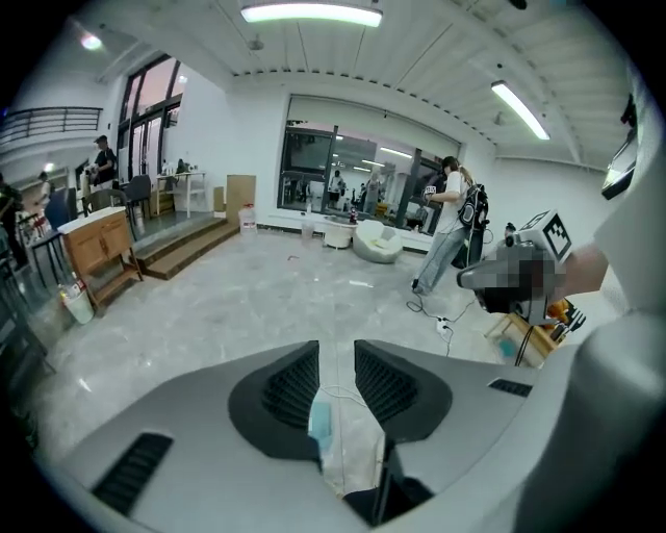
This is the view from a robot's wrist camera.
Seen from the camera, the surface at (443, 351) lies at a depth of 103.7 cm.
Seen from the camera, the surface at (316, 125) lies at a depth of 227.3 cm.
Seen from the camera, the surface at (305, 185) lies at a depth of 279.9 cm.
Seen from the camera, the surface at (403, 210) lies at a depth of 303.6 cm.
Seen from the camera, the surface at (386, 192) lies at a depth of 293.4 cm.
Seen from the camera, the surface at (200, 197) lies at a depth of 225.4 cm.
